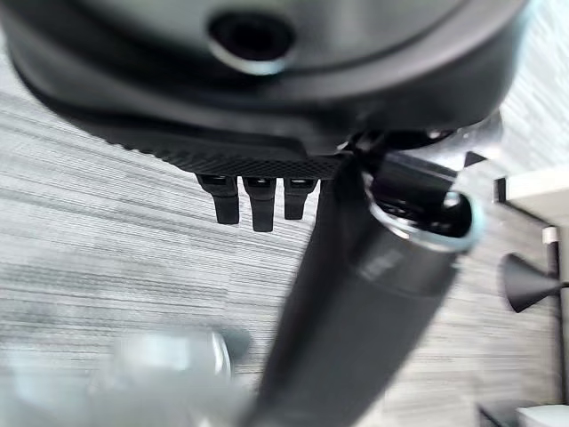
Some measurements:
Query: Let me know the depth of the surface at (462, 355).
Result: 0.927 m
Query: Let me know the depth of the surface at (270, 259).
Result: 0.626 m
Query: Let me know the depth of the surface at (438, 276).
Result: 0.061 m
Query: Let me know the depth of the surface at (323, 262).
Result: 0.071 m
